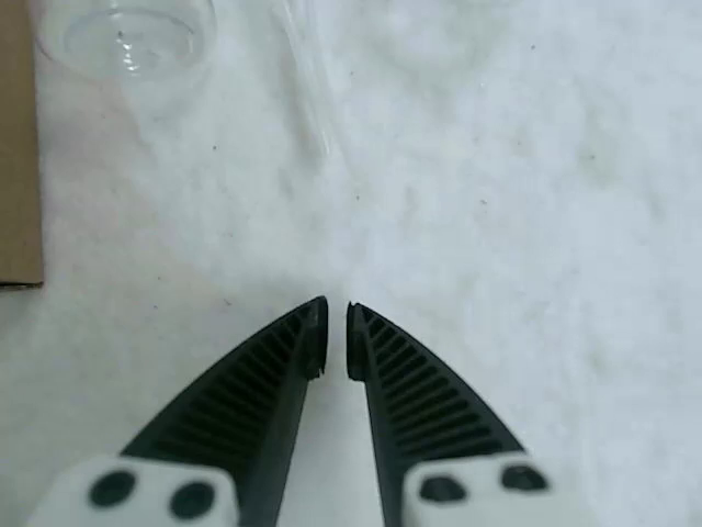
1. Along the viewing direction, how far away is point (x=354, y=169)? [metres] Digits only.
0.197
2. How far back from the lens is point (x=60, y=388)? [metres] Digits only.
0.166
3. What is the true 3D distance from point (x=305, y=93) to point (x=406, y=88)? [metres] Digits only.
0.043
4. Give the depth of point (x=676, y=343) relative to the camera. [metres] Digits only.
0.210
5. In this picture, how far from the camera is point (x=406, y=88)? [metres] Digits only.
0.206
